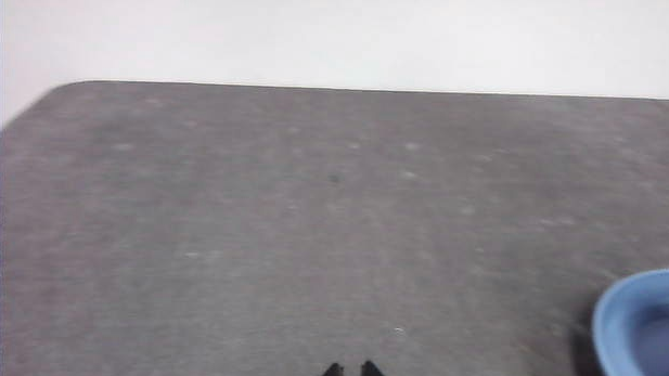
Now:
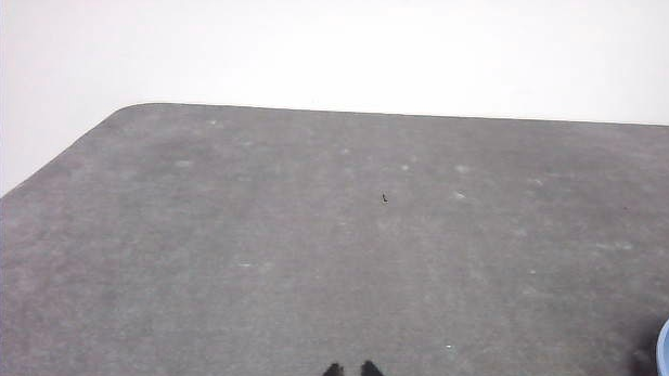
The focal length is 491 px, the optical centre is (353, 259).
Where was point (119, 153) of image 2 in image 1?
[53, 136]
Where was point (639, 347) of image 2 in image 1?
[579, 321]
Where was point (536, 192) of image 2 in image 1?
[484, 169]
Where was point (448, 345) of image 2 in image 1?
[398, 327]
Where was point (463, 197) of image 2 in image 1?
[412, 176]
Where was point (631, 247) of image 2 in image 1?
[573, 222]
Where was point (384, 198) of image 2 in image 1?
[334, 179]
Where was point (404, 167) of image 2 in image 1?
[354, 146]
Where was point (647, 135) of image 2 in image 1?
[591, 109]
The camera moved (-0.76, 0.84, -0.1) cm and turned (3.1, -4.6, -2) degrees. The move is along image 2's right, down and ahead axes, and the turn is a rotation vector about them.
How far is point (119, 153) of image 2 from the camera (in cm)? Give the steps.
Match in image 1: (53, 136)
Lens distortion: small
Without the rotation = (53, 136) rotated by (-3.1, 4.6, 2) degrees = (112, 159)
Parallax in x = 112 - 119 = -7 px, too small to triangulate
Estimated depth: about 55.0 cm
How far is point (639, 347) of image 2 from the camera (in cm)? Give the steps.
Match in image 1: (579, 321)
Lens distortion: small
Without the rotation = (579, 321) rotated by (-3.1, 4.6, 2) degrees = (628, 360)
Parallax in y = 360 - 347 = 13 px
Pixels from centre = 360 - 259 = 101 px
Depth = (focal length * move down - pixels from centre * move ahead) / parallax = (491 * 0.84 - 101 * (-0.1)) / 13 = (412.44 - (-10.1)) / 13 = 422.54 / 13 = 32.5 cm
